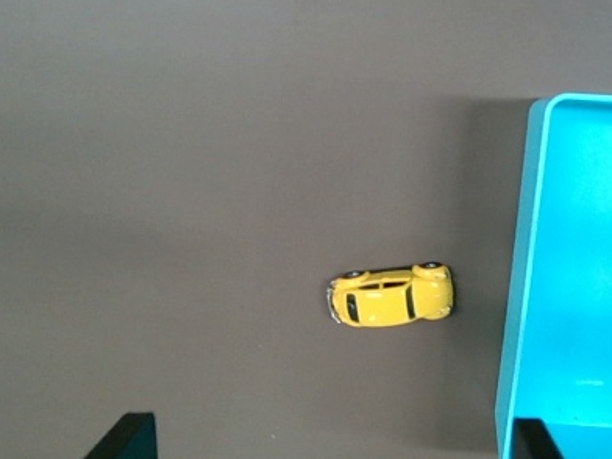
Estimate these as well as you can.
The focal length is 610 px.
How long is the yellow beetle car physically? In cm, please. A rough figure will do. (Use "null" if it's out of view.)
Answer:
11 cm.
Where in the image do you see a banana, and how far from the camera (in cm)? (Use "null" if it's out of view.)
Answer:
null
